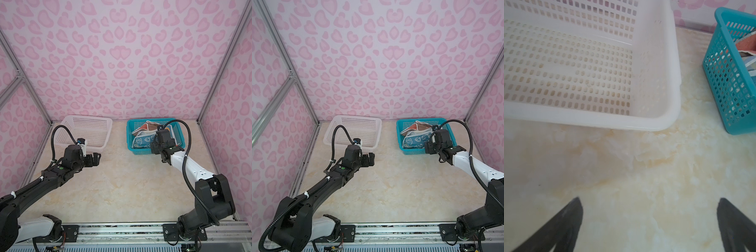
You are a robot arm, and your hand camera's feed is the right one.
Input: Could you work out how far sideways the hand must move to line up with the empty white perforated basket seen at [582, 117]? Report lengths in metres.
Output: left: 0.059
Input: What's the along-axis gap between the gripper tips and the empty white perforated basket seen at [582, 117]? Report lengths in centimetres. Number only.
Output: 5.8
